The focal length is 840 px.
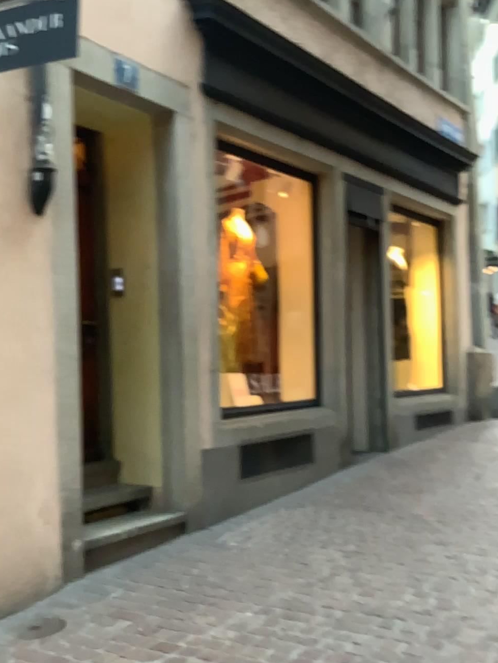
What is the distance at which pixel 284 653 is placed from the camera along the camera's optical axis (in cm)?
333

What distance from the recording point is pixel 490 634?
3459mm

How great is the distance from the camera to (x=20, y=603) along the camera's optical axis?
397 cm

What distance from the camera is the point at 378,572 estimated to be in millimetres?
4326

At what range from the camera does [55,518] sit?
424cm

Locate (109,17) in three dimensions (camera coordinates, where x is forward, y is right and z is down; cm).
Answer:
(445, -73, -165)

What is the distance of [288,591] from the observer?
4.09m

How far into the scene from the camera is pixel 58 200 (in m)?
4.25

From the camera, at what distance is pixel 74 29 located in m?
3.75

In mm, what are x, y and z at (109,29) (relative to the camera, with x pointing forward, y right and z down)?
(4427, -731, -1583)

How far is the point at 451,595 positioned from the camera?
395 centimetres

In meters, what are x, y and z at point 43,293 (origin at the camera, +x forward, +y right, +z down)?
(4.21, -1.04, -0.19)
